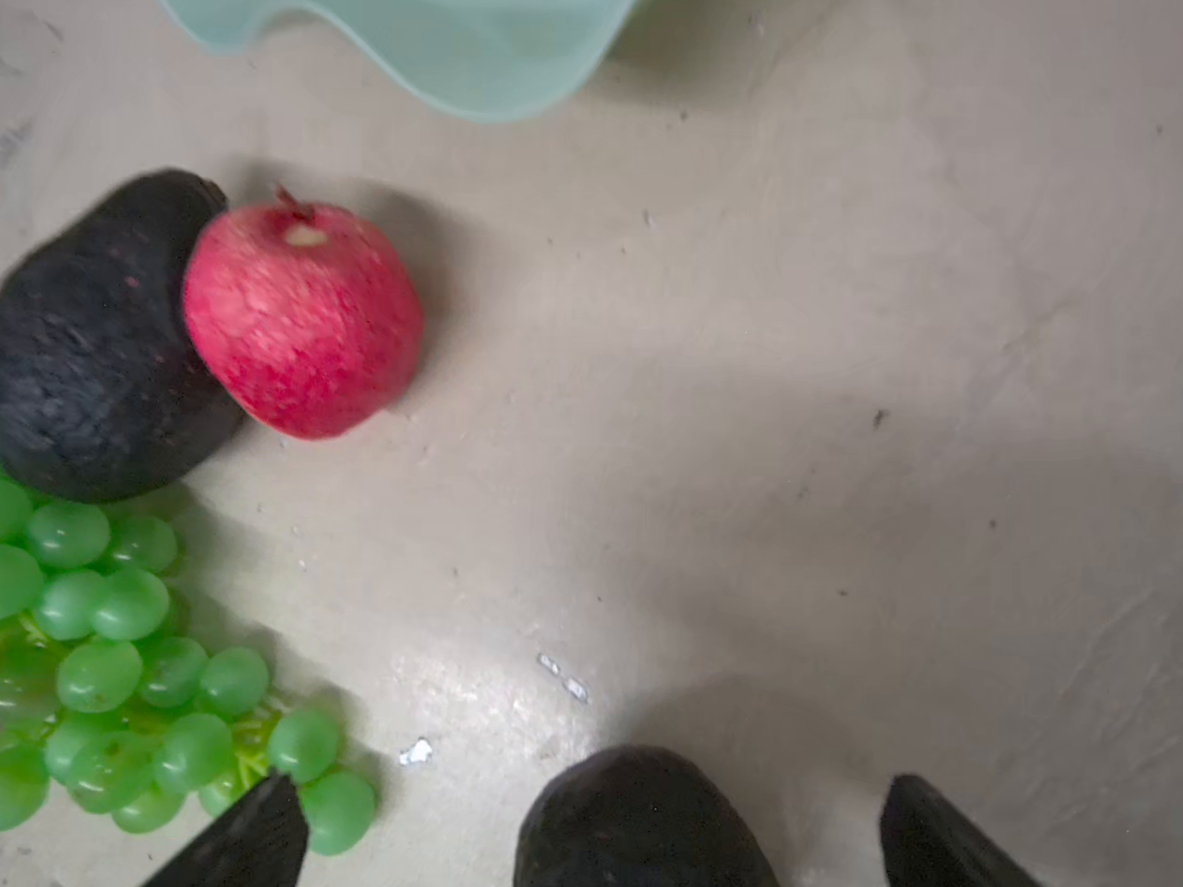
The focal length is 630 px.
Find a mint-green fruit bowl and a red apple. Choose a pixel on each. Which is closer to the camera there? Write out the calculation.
Mint-green fruit bowl: pixel (486, 3), depth ≈ 18.2 cm
Red apple: pixel (299, 291), depth ≈ 14.1 cm
Compare the depths: 14.1 < 18.2
Answer: red apple
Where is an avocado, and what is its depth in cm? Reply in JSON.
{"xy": [106, 412], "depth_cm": 15.8}
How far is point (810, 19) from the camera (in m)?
0.159
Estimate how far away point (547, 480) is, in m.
0.173
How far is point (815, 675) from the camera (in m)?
0.152
